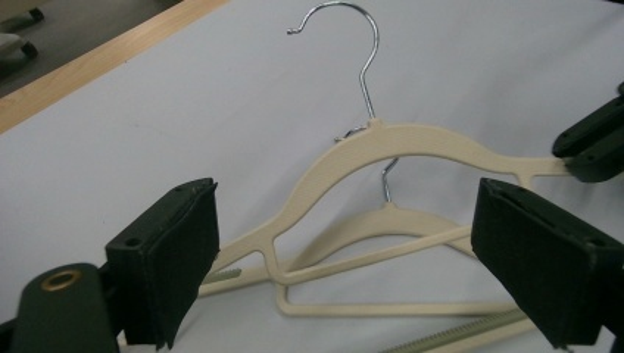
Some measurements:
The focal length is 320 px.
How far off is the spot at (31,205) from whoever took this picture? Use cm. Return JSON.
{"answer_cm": 24.7}
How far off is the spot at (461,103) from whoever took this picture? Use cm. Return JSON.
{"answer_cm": 28.5}
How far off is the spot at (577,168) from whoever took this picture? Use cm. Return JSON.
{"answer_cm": 17.1}
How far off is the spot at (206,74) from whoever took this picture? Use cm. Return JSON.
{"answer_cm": 32.9}
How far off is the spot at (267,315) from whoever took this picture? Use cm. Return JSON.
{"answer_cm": 19.2}
